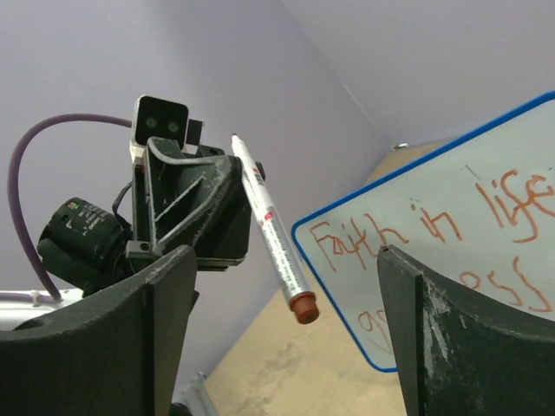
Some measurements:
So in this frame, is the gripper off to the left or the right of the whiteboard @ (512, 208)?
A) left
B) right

A)

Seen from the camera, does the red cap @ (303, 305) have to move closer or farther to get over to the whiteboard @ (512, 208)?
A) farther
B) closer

A)

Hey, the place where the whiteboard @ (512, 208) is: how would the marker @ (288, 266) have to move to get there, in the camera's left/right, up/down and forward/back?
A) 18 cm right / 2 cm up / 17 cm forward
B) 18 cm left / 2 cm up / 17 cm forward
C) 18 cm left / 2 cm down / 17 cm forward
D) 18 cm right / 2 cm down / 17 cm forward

A)

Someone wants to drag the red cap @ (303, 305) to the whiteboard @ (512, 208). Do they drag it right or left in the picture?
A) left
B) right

B)

